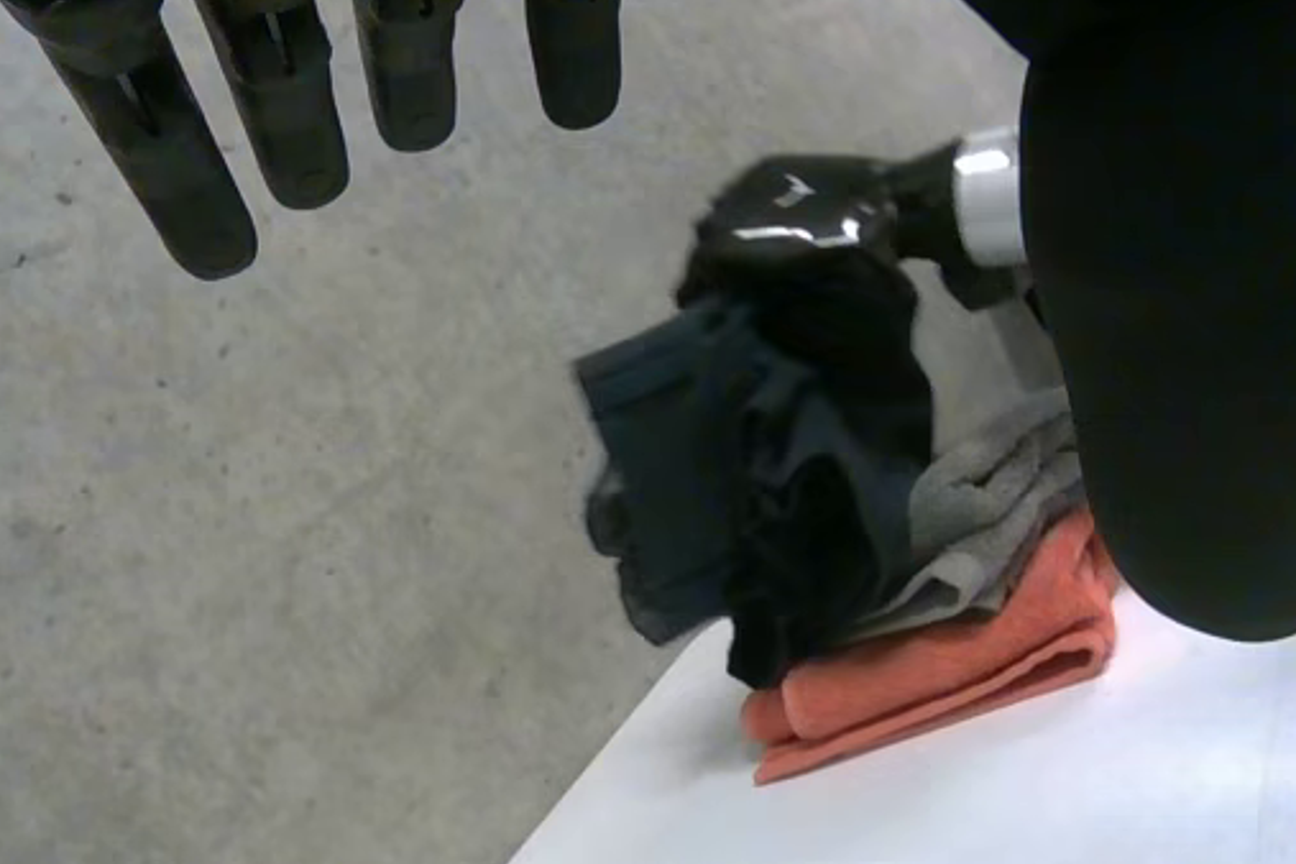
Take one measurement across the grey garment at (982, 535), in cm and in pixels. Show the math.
Real span ≈ 7.1 cm
Opposite edges: (915, 483), (1022, 566)
Span in the image = sqrt((1022 - 915)^2 + (566 - 483)^2) = 135 px
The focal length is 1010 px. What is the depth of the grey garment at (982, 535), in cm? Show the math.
Depth = focal length * real span / span in the image = 1010 * 7.1 / 135 = 53.1 cm
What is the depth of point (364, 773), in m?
0.73
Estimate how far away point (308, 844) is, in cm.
69.0
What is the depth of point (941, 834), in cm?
46.9
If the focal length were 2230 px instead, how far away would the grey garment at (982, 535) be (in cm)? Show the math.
Depth = focal length * real span / span in the image = 2230 * 7.1 / 135 = 117.3 cm
